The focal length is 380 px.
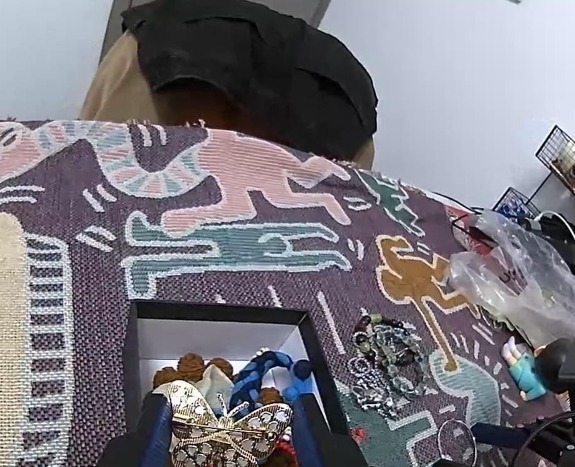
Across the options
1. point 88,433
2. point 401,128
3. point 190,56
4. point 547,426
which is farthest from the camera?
point 401,128

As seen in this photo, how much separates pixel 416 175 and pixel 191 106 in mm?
824

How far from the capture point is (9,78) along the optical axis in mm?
1158

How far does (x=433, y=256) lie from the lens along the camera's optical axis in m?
0.49

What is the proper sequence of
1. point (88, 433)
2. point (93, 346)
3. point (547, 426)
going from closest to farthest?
1. point (88, 433)
2. point (93, 346)
3. point (547, 426)

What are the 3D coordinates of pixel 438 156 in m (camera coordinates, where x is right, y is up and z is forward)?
(0.468, 0.252, 1.118)

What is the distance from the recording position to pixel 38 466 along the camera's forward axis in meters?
0.14

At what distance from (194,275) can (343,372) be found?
0.446ft

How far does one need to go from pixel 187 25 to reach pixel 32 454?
58.2cm

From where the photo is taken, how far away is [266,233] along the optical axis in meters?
0.36

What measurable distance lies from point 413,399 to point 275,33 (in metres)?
0.59

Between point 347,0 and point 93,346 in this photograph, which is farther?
point 347,0

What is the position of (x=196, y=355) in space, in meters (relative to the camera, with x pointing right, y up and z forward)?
(-0.053, -0.071, 0.212)

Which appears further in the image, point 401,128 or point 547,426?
point 401,128

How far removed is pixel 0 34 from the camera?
101.8cm

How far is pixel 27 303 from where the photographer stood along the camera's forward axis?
0.20 meters

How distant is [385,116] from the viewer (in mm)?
1300

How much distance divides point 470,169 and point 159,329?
3.446ft

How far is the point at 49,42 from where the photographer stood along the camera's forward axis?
1.16 m

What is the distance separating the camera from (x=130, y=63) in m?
0.50

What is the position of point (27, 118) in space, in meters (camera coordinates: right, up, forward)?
(-1.065, 0.548, 1.316)

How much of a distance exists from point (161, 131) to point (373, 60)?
1.20 metres

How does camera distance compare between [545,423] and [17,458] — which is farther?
[545,423]
